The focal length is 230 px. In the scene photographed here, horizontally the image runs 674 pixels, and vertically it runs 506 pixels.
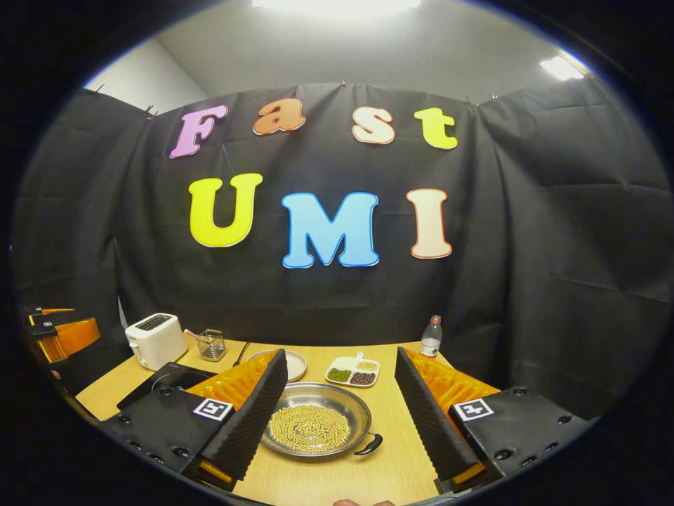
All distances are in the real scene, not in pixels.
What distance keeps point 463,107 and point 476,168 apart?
0.45m

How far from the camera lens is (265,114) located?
2.580ft

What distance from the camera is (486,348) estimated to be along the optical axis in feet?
2.51

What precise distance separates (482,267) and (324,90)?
114.6 cm

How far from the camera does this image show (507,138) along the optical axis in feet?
2.20

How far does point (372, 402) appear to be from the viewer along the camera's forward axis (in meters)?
0.47

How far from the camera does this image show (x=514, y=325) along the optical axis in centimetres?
64.7

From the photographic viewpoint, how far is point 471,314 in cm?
80.0

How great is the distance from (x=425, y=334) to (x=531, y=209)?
683mm

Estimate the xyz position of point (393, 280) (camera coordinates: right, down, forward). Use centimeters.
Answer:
(21.6, 11.7, 83.1)

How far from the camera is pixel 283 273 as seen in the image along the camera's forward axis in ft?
2.67

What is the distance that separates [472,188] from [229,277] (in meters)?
1.08

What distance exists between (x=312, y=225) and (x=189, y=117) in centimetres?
88.5

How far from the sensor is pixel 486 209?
784mm

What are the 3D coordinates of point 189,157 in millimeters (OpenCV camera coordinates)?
(-630, -464, 730)

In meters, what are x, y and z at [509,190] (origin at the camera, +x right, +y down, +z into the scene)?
(0.739, -0.312, 0.726)

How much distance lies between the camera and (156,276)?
0.71 m

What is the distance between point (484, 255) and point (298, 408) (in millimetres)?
909
